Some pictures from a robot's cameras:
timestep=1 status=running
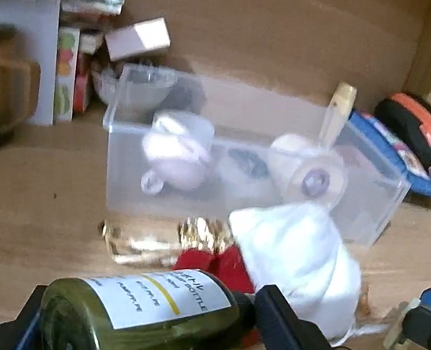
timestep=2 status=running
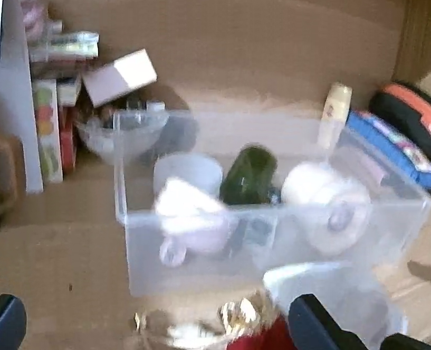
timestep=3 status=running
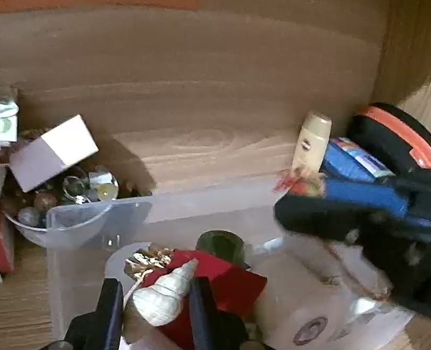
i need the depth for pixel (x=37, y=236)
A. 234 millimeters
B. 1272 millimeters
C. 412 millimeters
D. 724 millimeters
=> A. 234 millimeters
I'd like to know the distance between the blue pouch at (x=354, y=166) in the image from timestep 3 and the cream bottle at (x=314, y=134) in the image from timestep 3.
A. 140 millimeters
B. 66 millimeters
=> B. 66 millimeters
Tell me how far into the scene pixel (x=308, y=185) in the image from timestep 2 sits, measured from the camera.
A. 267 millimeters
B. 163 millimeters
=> A. 267 millimeters
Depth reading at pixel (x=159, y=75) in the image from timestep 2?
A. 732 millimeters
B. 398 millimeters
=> B. 398 millimeters
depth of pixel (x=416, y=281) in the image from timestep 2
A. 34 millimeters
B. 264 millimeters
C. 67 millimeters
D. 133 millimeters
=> B. 264 millimeters
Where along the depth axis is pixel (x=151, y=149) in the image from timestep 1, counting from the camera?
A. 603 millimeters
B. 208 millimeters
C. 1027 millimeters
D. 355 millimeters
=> B. 208 millimeters
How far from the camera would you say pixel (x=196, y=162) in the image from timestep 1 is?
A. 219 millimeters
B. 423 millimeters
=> A. 219 millimeters
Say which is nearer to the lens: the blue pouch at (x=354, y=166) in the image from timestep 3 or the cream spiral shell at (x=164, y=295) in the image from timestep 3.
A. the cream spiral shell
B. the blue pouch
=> A. the cream spiral shell
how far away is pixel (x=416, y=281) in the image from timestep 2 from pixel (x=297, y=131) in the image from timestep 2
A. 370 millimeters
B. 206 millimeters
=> B. 206 millimeters
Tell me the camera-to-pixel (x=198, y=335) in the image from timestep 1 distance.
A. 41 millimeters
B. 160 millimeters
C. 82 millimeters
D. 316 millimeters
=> C. 82 millimeters
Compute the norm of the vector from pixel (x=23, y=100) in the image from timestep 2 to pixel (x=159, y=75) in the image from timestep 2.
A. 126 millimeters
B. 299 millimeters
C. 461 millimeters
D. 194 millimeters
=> D. 194 millimeters
